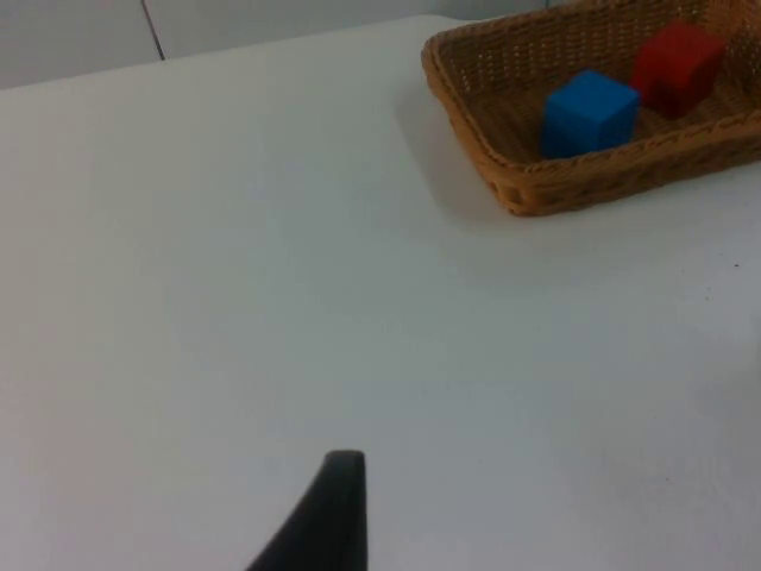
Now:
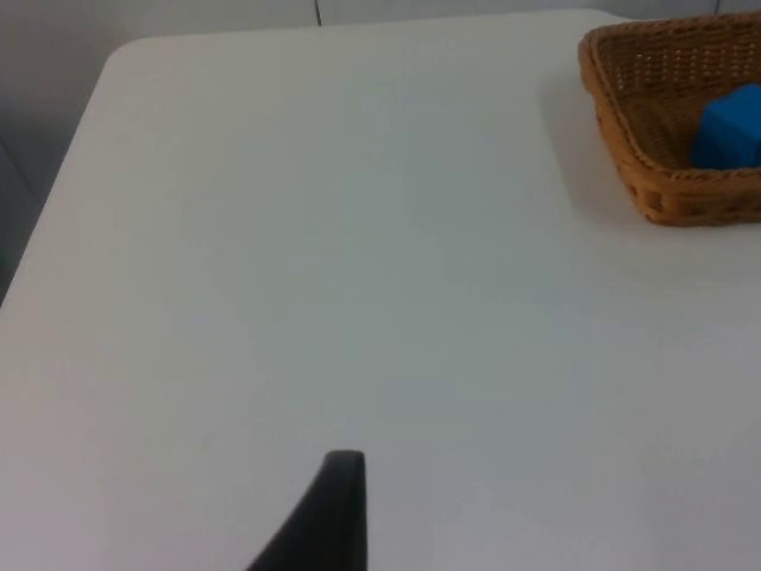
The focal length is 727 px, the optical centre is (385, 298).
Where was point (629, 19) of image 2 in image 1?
[466, 22]
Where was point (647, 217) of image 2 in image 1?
[510, 210]
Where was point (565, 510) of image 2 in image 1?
[473, 514]
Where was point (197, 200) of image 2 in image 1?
[51, 257]
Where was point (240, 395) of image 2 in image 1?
[125, 458]
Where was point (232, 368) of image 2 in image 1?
[112, 431]
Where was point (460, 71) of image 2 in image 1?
[312, 90]
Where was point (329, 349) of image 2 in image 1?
[215, 392]
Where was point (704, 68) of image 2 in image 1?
[542, 61]
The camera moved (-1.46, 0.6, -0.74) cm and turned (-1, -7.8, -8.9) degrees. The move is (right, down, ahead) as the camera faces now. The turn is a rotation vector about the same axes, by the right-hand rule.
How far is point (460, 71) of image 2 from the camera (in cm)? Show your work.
Match in image 1: (312, 90)
Lens distortion: small
Without the rotation = (312, 90) rotated by (1, 7.8, 8.9) degrees = (445, 75)
Shift in x = 445 − 460 = -15 px
Pixels from centre = 445 − 385 = 60 px
Depth = (focal length × move right − pixels from centre × move ahead) ÷ shift = (727 × (-1.46) − 60 × (-0.74)) ÷ (-15) = (-1061.42 − (-44.4)) ÷ (-15) = -1017.02 ÷ (-15) = 67.8 cm
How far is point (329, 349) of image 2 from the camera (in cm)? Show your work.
Match in image 1: (215, 392)
Lens distortion: small
Without the rotation = (215, 392) rotated by (1, 7.8, 8.9) degrees = (306, 358)
Shift in x = 306 − 329 = -23 px
Pixels from centre = 306 − 385 = -79 px
Depth = (focal length × move right − pixels from centre × move ahead) ÷ shift = (727 × (-1.46) − (-79) × (-0.74)) ÷ (-23) = (-1061.42 − 58.46) ÷ (-23) = -1119.88 ÷ (-23) = 48.7 cm
